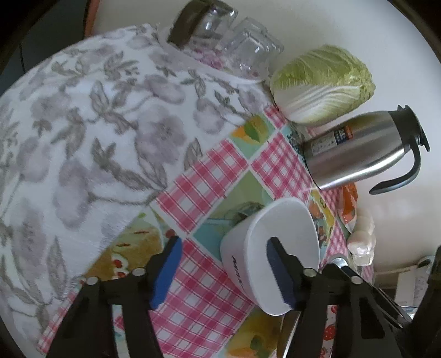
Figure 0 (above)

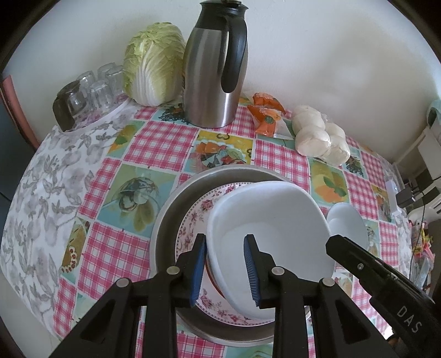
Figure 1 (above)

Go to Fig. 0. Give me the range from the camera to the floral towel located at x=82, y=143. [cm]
12.3
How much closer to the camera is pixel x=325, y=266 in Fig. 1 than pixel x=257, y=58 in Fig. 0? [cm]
11.0
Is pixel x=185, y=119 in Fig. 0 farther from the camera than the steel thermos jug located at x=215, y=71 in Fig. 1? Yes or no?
No.
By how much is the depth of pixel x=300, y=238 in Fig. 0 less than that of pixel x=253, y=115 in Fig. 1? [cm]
17.6
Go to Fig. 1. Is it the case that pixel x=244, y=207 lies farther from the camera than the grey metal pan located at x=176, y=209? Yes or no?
No.
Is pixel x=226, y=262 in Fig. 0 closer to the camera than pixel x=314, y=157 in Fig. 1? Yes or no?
Yes.
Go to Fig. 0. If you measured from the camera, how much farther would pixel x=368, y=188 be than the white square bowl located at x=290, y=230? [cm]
23.1
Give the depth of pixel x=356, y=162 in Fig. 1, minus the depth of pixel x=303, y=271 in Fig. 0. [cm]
31.3
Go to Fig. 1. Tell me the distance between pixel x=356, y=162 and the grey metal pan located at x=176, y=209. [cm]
50.6
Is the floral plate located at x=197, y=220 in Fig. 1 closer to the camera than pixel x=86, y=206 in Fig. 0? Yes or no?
No.
